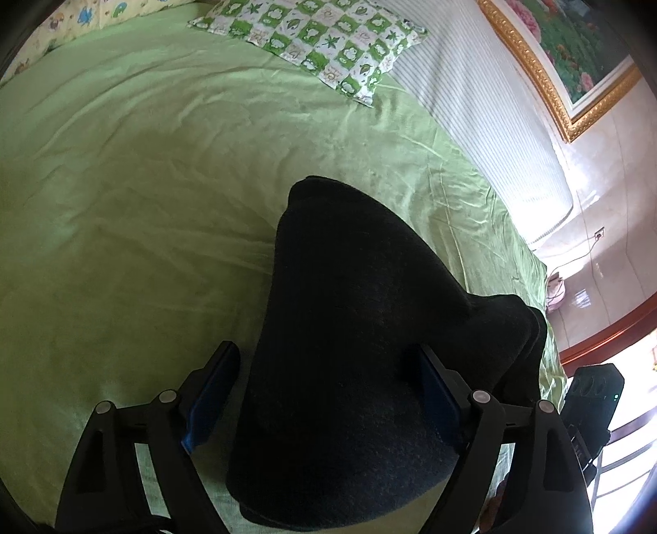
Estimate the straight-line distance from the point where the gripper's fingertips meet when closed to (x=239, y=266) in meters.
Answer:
0.061

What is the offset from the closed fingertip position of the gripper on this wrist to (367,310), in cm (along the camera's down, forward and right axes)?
(-2.1, -2.7, 1.9)

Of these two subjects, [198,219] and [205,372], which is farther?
[198,219]

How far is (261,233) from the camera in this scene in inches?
6.05

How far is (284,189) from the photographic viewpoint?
0.601ft

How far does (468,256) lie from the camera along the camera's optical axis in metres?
0.339

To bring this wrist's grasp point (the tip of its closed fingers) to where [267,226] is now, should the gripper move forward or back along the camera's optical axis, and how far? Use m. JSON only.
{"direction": "forward", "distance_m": 0.029}

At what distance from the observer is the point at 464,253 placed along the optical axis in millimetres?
338

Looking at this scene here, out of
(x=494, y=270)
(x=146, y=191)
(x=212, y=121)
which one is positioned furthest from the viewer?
(x=494, y=270)

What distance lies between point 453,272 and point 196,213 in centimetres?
28.8

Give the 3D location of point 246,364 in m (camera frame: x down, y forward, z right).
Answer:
(0.042, 0.115, -0.037)

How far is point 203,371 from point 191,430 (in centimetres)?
2.7

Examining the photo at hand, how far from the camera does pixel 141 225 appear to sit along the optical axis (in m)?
0.109

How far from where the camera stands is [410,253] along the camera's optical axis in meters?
0.127

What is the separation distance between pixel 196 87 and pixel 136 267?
192 mm

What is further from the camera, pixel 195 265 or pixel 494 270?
pixel 494 270

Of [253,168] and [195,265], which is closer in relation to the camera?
[195,265]

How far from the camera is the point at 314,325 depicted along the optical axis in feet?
0.316

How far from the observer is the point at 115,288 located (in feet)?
0.298

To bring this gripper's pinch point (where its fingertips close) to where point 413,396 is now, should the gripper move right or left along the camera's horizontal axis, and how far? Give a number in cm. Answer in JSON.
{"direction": "right", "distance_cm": 4.0}

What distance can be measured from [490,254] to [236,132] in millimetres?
455

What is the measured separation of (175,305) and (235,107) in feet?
0.622

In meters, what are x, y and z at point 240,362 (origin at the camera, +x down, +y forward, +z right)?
(0.040, 0.112, -0.039)

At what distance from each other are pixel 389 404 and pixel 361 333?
32 millimetres

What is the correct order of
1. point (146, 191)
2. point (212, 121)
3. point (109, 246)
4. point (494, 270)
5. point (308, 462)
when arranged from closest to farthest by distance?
point (308, 462)
point (109, 246)
point (146, 191)
point (212, 121)
point (494, 270)

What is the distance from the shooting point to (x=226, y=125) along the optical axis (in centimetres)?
17.3

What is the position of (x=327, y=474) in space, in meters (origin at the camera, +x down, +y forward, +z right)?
(0.068, 0.069, 0.002)
